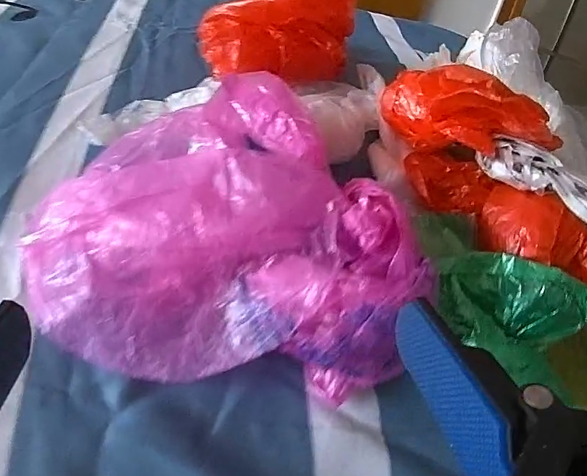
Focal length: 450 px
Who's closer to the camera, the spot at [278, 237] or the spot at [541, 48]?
The spot at [278, 237]
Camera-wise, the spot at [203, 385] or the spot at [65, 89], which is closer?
The spot at [203, 385]
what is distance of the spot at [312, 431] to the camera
Roughly 14.9 cm
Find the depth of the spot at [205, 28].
Roughly 21.2 cm
